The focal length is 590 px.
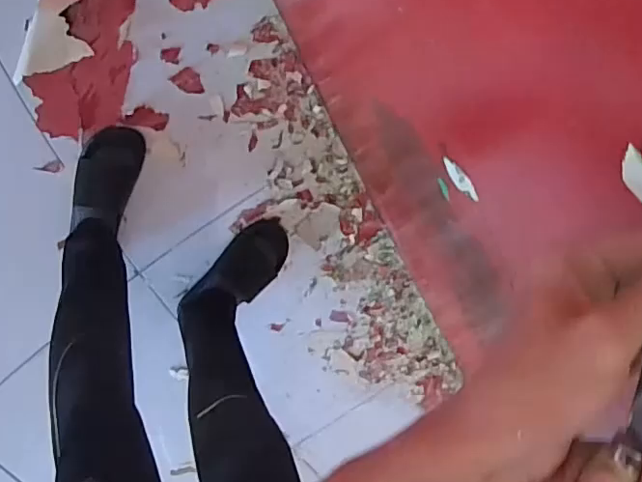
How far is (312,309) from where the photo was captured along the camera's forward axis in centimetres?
128.0

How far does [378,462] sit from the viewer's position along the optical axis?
0.713ft

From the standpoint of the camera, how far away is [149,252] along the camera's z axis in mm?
1122

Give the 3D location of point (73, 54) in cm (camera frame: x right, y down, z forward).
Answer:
(-44.0, -31.8, 92.1)

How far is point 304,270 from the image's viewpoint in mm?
1241

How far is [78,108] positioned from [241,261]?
0.436 m

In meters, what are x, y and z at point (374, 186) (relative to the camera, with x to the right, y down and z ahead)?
(0.102, -0.105, 1.141)

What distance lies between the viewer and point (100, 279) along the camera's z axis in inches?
36.86

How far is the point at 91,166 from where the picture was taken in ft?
3.299

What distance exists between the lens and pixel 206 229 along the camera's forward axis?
1146 millimetres

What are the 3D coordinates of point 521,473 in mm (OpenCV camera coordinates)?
(74, 89, 204)

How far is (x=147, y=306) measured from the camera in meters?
1.167

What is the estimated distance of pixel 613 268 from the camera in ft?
0.677
